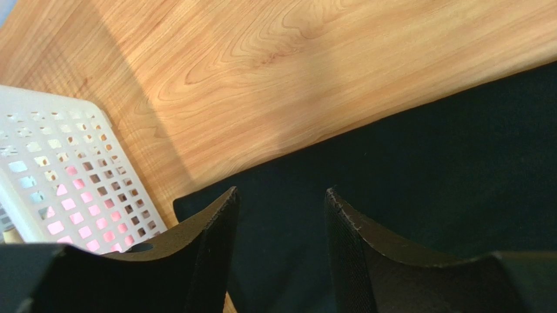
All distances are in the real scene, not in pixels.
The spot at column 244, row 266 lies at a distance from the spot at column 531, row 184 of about 20.4 cm.
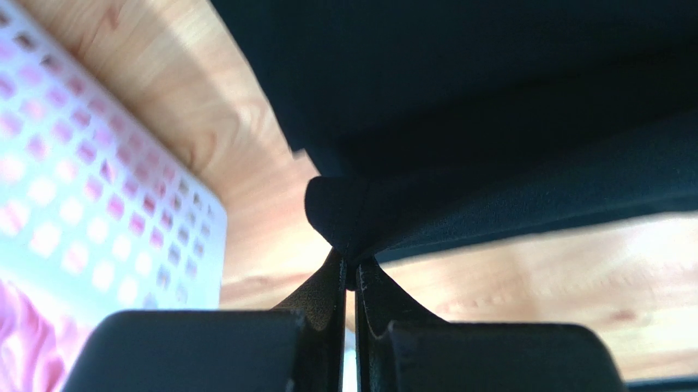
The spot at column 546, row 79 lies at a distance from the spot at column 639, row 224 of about 11.5 cm.
